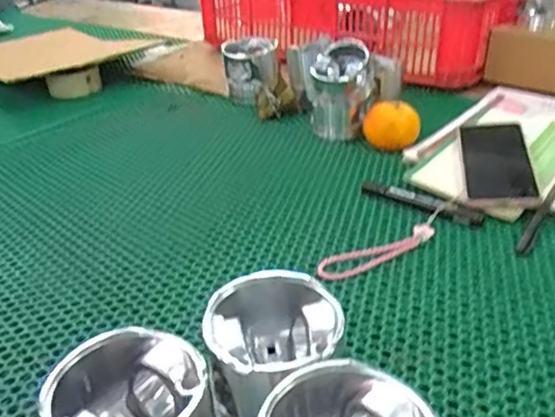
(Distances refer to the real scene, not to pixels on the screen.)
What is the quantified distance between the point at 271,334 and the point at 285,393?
100 mm

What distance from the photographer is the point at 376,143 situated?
30.71 inches

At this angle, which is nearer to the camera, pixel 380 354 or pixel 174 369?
pixel 174 369

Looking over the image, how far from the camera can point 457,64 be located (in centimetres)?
92.0

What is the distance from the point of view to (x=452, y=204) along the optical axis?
24.50 inches

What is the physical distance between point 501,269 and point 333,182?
250 millimetres

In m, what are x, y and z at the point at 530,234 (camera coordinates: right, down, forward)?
(0.252, 0.026, 0.572)

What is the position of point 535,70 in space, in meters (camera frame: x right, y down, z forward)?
(0.410, -0.219, 0.914)

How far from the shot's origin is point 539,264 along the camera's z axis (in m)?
0.548

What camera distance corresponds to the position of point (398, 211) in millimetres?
642

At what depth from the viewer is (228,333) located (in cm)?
38.0

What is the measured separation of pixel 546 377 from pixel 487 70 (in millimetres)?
653

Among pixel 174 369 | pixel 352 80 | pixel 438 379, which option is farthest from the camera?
pixel 352 80

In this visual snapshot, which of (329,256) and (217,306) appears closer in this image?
(217,306)

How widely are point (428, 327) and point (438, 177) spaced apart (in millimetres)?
234

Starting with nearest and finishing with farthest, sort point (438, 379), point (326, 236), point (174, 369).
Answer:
point (174, 369), point (438, 379), point (326, 236)

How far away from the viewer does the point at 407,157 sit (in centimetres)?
73.0

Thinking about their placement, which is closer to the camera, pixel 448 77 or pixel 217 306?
pixel 217 306

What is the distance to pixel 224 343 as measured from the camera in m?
0.376

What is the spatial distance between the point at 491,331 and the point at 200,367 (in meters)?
0.259

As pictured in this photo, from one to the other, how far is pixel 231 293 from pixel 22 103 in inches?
30.72

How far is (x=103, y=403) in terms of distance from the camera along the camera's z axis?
1.231ft

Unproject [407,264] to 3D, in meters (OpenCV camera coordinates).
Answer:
(0.125, 0.054, 0.557)
